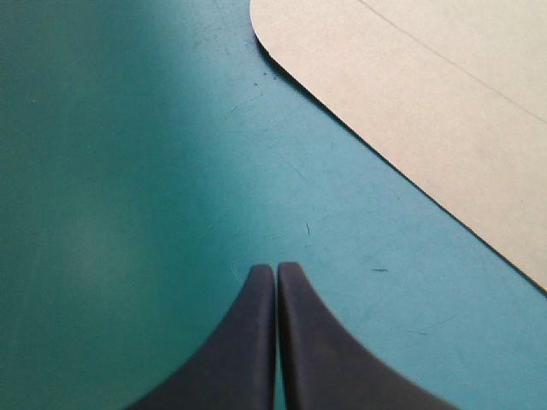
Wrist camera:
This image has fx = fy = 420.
range offset the bare teal-green cover at x=129, y=171 behind the surface at x=214, y=367 (centimetres): 24.7
range offset the box at x=427, y=95 behind the surface at x=185, y=383 (centimetres): 26.1
depth to the surface at x=480, y=255 (centimetres): 26.4
measured depth of the surface at x=32, y=251 (centimetres): 29.1
